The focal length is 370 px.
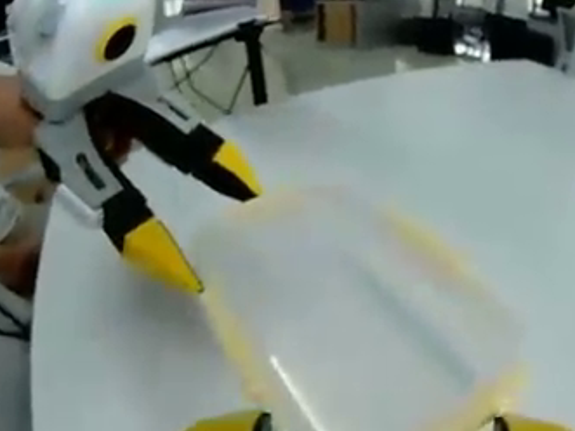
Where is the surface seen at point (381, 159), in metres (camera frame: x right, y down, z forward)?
(0.104, -0.065, 0.405)

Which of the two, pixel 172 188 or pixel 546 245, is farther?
pixel 172 188

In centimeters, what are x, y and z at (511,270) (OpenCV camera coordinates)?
(16.8, 3.9, 23.9)

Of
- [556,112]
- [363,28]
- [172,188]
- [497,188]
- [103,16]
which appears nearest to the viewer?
[103,16]

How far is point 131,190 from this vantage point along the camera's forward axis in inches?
7.29

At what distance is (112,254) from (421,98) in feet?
1.692

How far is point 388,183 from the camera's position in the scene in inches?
14.23

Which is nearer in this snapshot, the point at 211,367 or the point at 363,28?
the point at 211,367

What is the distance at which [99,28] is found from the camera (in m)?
0.149

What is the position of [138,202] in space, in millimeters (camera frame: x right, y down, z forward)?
(-79, -8, 184)

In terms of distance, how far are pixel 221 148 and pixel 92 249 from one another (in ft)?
0.759

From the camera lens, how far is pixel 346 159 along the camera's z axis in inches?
16.48

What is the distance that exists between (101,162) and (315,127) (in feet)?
1.202

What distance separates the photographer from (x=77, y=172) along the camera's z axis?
17.2 centimetres

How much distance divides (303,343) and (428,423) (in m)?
0.084

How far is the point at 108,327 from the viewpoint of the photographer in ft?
0.876

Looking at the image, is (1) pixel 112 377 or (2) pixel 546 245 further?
(2) pixel 546 245

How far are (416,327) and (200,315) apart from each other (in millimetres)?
153

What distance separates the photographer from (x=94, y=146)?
0.184m

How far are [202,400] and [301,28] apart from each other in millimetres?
5799

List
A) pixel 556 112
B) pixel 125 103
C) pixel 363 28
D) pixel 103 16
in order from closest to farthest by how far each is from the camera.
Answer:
pixel 103 16, pixel 125 103, pixel 556 112, pixel 363 28

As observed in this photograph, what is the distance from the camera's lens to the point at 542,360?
173mm

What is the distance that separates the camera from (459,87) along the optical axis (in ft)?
2.024
